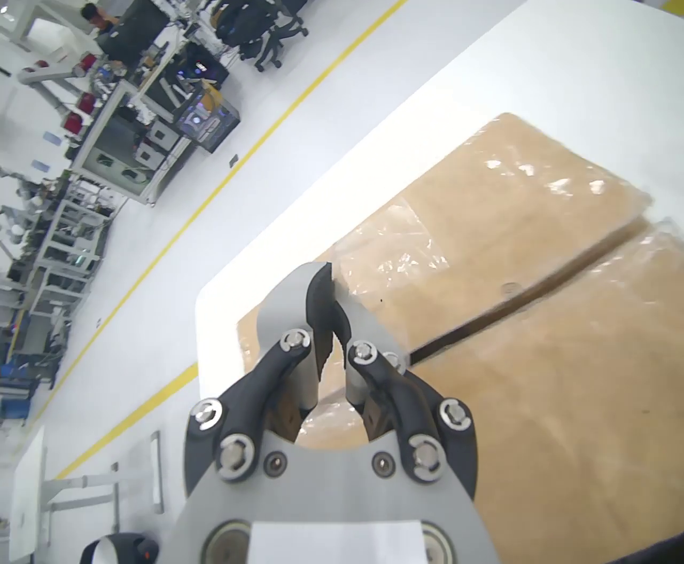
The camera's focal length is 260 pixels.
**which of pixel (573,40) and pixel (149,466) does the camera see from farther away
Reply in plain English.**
Looks like pixel (149,466).

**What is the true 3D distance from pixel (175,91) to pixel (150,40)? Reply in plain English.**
It's about 0.66 m.

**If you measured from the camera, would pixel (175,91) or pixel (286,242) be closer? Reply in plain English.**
Pixel (286,242) is nearer.

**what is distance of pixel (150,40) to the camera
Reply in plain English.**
Looks like 2.31 m.

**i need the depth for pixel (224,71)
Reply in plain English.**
It's 3.19 m away.

